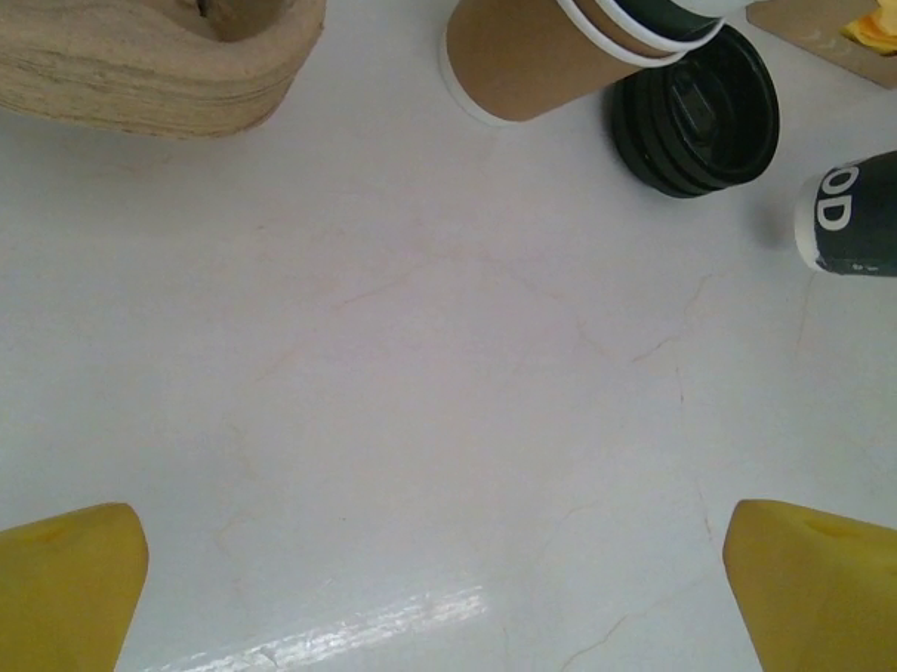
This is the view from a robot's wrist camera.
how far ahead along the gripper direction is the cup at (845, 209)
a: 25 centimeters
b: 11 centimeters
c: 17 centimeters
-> a
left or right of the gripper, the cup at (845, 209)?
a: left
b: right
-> b
